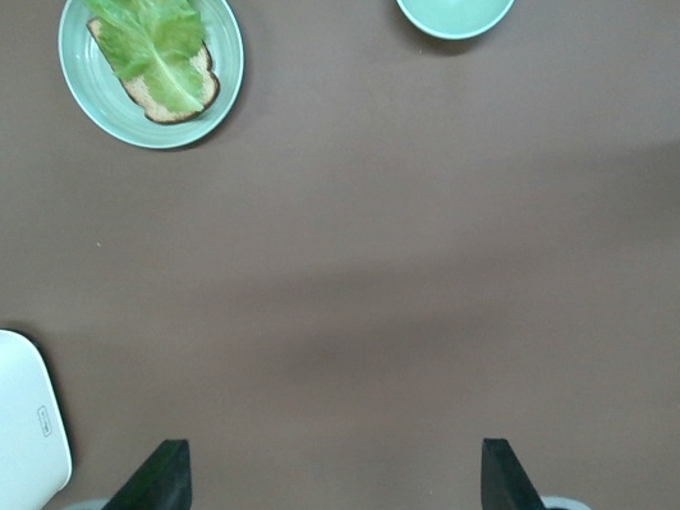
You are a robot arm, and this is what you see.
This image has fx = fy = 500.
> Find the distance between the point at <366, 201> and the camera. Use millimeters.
594mm.
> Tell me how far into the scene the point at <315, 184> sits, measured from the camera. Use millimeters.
The camera is 593mm from the point at <315, 184>.
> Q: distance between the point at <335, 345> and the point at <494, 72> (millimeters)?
Roughly 379mm.
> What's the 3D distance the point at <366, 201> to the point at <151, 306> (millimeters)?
Just about 298mm.
